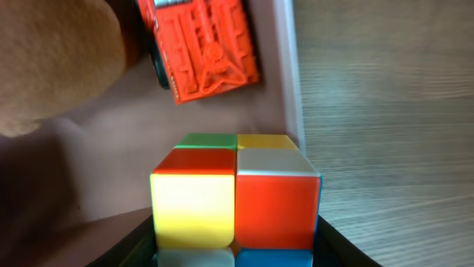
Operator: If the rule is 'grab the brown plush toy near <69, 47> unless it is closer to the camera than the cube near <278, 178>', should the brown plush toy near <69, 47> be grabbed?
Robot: yes
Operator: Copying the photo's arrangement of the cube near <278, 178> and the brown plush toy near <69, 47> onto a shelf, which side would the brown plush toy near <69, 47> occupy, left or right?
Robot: left
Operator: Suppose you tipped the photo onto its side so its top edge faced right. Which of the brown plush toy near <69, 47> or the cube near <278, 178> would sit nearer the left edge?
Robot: the cube
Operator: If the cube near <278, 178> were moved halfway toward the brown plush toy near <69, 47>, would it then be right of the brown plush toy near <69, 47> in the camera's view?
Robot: yes
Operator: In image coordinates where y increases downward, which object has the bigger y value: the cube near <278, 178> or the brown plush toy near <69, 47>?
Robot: the cube
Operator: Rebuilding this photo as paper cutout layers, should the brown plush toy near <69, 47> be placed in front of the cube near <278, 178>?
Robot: no
